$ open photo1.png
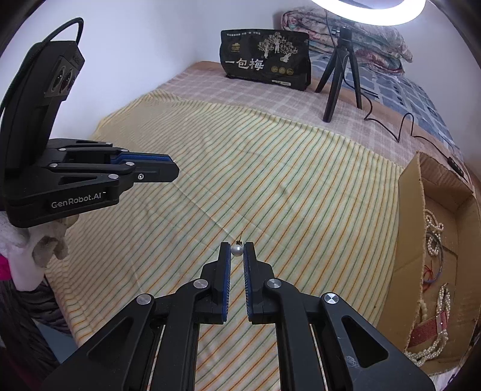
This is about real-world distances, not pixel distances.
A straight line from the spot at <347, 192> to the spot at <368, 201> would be 1.2 inches long.
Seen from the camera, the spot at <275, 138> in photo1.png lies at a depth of 10.3 inches.
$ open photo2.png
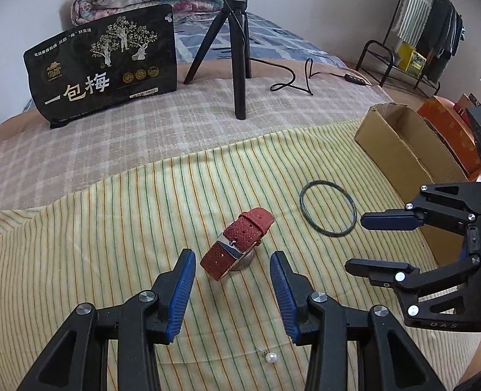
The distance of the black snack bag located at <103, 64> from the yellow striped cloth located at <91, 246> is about 9.8 inches.
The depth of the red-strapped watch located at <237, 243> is 5.2 inches.
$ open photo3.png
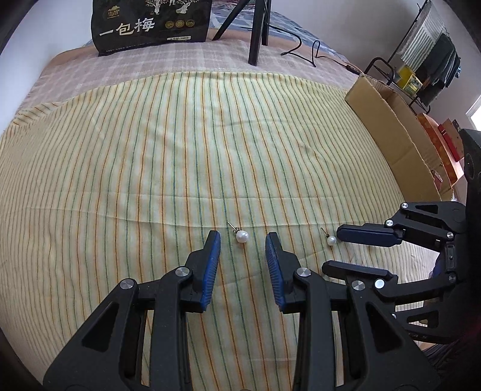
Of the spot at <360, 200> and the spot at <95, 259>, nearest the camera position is the spot at <95, 259>.
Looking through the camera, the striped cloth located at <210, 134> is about 6.4 inches away.
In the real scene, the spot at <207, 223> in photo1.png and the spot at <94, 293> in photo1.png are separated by 7.1 inches, point to point.
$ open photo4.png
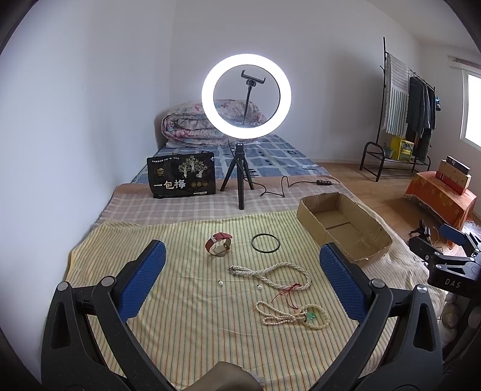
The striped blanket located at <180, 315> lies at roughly 10.2 inches from the camera.
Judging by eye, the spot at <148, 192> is 24.9 inches from the camera.
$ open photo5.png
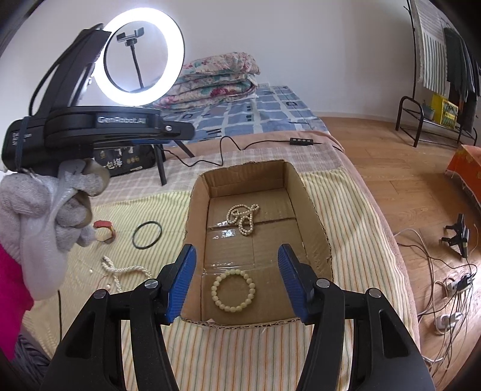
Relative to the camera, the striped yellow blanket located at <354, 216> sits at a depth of 10.8 inches.
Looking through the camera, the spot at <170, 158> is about 21.8 inches away.
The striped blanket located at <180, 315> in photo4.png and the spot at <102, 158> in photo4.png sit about 22.3 inches from each other.
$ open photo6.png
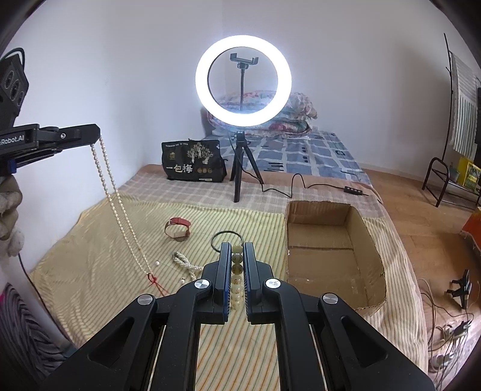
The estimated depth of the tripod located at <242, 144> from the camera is 20.4 inches.
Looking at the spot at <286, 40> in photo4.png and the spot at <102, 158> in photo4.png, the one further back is the spot at <286, 40> in photo4.png.
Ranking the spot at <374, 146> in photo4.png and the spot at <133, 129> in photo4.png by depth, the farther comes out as the spot at <374, 146> in photo4.png.
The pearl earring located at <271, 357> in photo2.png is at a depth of 5.0 inches.
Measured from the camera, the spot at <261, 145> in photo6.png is 40.8 inches away.
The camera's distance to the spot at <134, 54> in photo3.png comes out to 8.6 inches.
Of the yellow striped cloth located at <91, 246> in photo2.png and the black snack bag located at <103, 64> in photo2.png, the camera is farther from the black snack bag.
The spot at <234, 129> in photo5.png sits 26.2 inches from the camera.
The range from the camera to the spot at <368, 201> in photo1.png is 7.4 inches.
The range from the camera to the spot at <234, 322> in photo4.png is 10.2 inches.
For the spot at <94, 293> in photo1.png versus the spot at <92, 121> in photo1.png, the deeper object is the spot at <92, 121> in photo1.png.
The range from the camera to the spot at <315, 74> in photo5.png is 46.9 inches.
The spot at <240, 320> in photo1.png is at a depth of 5.6 inches.
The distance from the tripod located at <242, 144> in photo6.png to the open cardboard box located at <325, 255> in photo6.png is 14.5 inches.
